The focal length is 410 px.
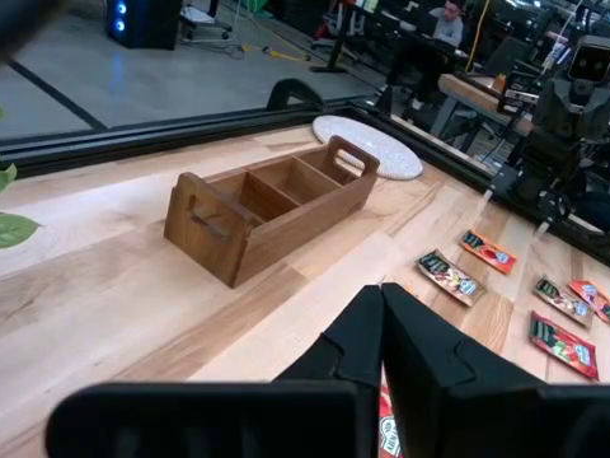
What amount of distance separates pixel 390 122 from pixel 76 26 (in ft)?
10.813

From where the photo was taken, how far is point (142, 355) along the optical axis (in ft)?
0.852

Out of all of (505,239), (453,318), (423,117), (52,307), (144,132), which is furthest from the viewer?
(423,117)

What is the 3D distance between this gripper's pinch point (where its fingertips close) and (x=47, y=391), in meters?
0.205

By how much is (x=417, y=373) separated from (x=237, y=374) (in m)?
0.220

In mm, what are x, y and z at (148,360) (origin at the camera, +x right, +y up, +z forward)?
(-94, -80, 258)

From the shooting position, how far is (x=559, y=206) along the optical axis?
0.661 metres

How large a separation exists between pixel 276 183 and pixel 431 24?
2.815 meters

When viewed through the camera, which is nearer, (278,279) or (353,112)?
(278,279)

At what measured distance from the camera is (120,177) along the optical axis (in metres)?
0.400

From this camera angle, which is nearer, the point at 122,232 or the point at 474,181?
the point at 122,232

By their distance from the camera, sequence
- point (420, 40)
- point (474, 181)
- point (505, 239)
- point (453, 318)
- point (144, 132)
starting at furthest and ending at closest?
1. point (420, 40)
2. point (474, 181)
3. point (505, 239)
4. point (144, 132)
5. point (453, 318)

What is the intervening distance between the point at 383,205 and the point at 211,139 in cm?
23.2

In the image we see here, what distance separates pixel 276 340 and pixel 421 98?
2.902 metres

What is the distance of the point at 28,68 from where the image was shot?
242.0 cm

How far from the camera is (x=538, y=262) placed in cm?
55.1

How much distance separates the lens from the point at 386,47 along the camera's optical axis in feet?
12.491

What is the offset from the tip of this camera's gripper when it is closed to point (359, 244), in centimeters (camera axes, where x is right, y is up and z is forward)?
(3.8, 0.3, 33.4)

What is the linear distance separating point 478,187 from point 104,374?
0.652 meters

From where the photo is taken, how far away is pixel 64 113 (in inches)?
84.27

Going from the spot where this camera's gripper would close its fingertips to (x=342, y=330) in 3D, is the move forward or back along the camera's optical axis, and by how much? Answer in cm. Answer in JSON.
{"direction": "back", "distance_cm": 3.0}

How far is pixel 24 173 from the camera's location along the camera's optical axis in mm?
358

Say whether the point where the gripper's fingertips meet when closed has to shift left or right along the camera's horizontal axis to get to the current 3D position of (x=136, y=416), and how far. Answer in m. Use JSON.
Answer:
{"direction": "left", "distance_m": 0.035}

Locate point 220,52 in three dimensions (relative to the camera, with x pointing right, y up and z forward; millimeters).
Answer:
(-767, 1622, 3895)

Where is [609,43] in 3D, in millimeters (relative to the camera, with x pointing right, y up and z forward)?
(375, 228, 470)

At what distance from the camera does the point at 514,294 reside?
18.15 inches

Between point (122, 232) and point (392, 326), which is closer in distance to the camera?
point (392, 326)
